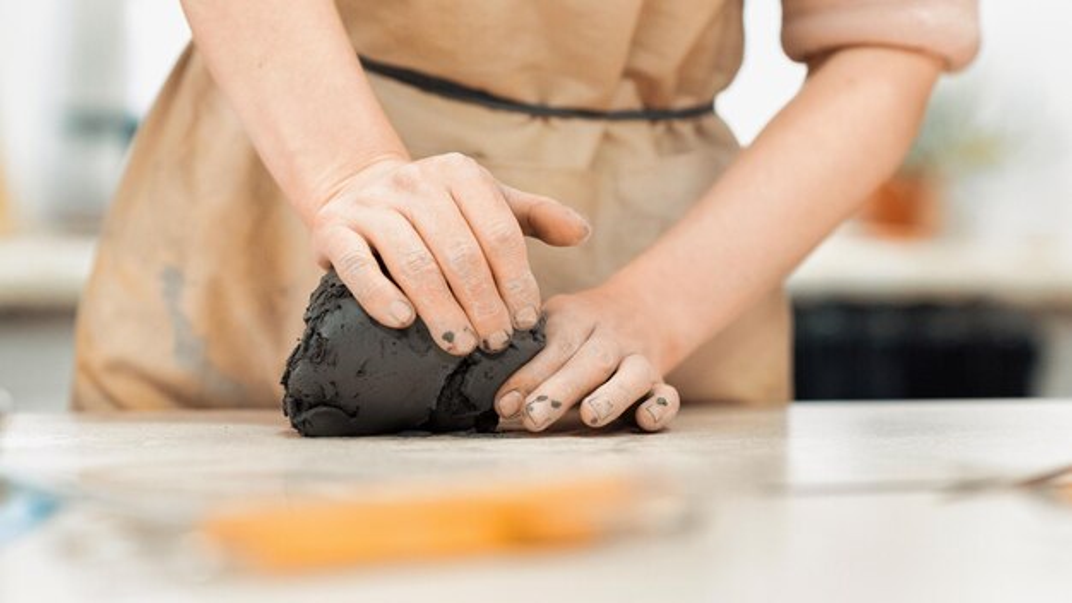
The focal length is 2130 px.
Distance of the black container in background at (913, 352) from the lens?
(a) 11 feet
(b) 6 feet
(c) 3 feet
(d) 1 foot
(a)
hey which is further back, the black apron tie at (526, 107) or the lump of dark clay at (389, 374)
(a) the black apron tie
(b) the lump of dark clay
(a)
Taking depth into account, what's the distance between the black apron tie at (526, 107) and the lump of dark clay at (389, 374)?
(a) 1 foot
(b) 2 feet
(a)
